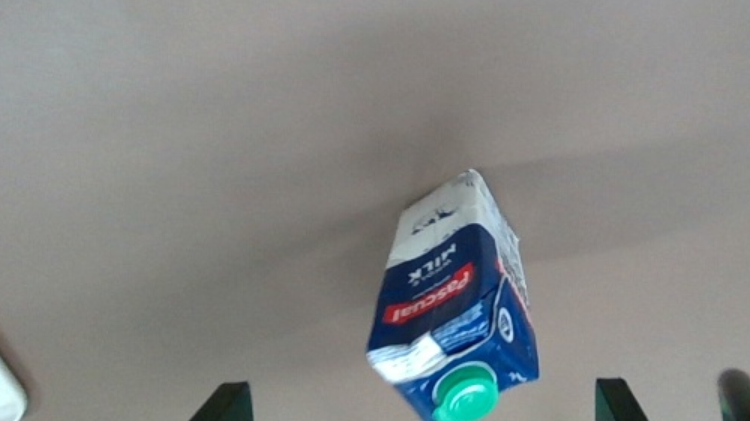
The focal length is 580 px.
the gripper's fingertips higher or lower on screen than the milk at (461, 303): Lower.
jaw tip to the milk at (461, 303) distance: 0.133 meters.
